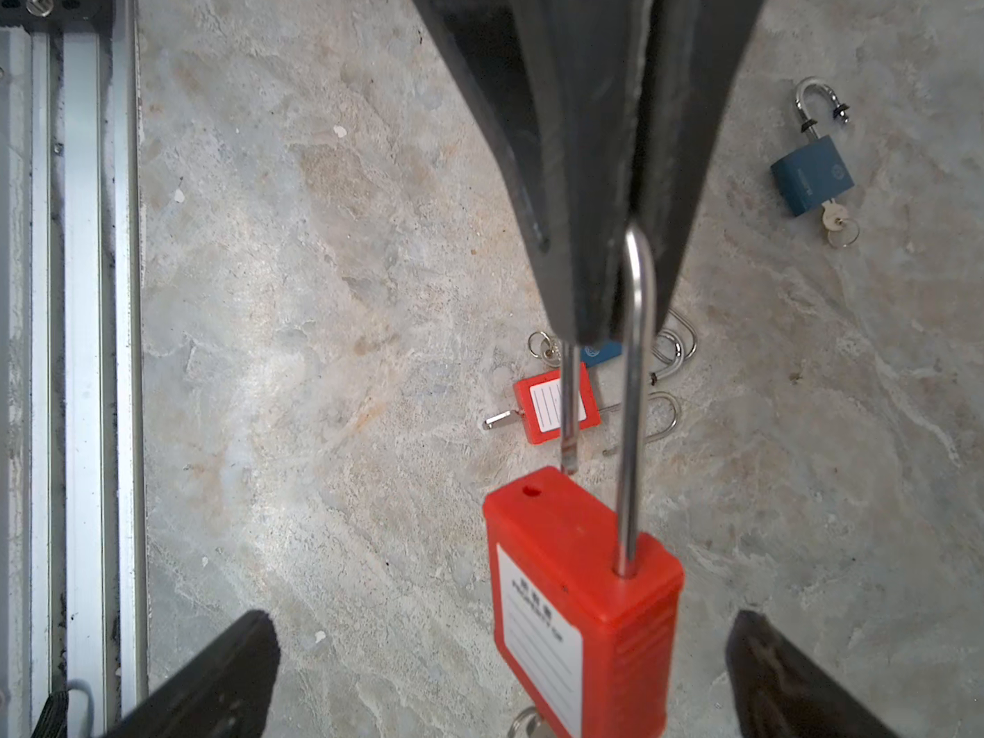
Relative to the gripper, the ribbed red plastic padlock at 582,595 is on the right.
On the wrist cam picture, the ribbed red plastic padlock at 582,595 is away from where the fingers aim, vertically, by 23 millimetres up.
